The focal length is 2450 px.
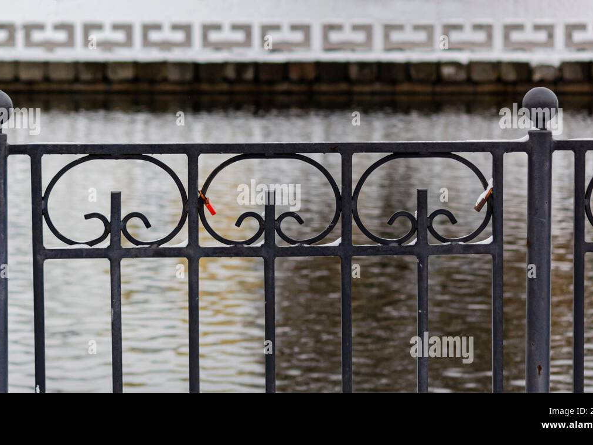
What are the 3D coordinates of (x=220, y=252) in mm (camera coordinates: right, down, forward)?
(-238, 93, 7619)

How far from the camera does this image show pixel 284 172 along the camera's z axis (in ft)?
103

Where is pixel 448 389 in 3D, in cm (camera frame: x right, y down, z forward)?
(75, 82, 1206)

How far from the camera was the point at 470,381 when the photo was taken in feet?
40.8

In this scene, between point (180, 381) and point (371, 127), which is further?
point (371, 127)

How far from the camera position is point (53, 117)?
5341 centimetres

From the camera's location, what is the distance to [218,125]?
4761 cm

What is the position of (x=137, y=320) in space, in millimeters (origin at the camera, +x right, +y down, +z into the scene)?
(-977, 603, 15092)

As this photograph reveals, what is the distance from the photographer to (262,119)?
52183 mm

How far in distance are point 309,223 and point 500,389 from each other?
48.5 ft

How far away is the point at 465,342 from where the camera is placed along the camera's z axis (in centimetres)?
1407

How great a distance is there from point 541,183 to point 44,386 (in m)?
1.67

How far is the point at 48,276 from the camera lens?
17.8 m

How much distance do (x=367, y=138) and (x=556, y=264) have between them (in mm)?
21544

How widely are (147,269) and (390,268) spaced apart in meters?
1.90

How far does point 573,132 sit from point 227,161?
36543 mm

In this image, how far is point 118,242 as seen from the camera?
7529mm

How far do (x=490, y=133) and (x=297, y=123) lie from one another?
7220 millimetres

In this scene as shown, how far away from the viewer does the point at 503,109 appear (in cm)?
6335

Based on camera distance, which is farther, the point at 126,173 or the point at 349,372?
the point at 126,173
